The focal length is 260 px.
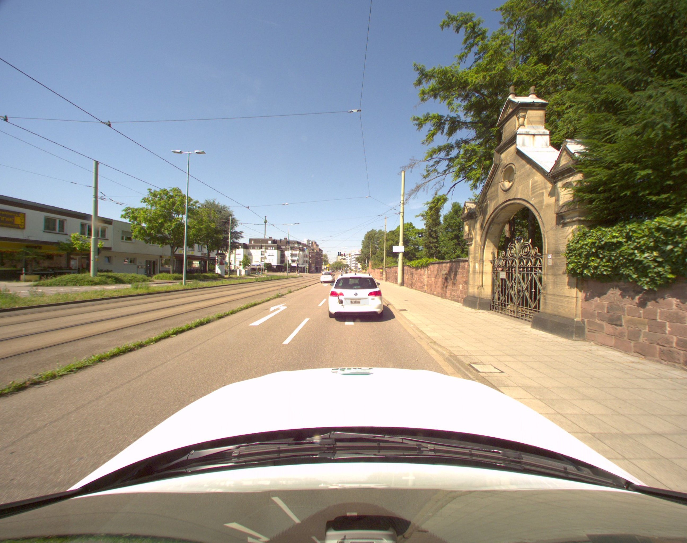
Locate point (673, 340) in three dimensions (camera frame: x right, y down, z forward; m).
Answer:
(4.85, 1.04, 3.84)

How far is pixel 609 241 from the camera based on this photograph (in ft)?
14.8

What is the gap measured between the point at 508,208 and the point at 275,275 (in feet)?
123

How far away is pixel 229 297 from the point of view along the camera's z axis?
14113 millimetres

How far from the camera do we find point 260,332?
6403 millimetres

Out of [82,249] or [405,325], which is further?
[82,249]

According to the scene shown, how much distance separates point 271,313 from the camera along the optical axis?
9390mm

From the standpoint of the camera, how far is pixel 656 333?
13.3ft

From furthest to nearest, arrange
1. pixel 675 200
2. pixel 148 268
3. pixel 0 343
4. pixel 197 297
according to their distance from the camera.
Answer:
pixel 148 268 > pixel 197 297 > pixel 0 343 > pixel 675 200

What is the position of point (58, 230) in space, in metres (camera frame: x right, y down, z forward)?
(-28.52, -3.86, 25.32)

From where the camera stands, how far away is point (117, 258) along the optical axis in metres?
33.5

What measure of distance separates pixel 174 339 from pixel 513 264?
9554 mm

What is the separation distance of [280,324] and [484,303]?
7.65 m

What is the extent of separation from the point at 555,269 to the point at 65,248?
36.8m

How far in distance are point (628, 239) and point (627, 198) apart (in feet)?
3.58

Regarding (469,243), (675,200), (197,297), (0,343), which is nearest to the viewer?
(675,200)

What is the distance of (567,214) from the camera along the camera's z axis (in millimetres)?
5754

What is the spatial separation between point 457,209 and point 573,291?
6284 mm

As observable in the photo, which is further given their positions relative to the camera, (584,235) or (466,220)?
(466,220)

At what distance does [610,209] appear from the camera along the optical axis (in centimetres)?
499

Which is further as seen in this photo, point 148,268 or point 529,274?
point 148,268

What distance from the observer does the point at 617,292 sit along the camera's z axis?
4665mm

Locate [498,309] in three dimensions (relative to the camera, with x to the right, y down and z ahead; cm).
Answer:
(519, 136, 891)
